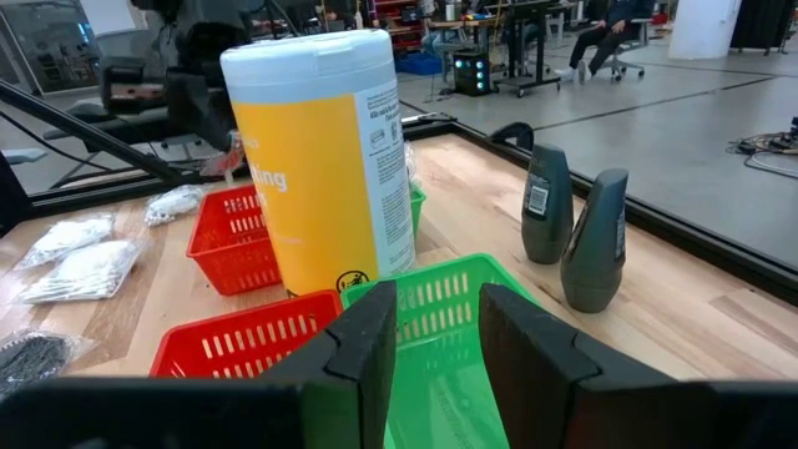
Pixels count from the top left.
Operator: Looking at the image, how far left or right of the fingertips is the green tray at pixel (442, 412)?
Robot: 1.5 centimeters to the right.
Operator: Do the fingers need to come up or go down in the wrist cam's view to aim at the green tray at pixel (442, 412)?
Robot: Down.
Operator: From the tips of the fingers, how far forward along the approach axis is the green tray at pixel (442, 412)?
Robot: About 9.7 centimeters.
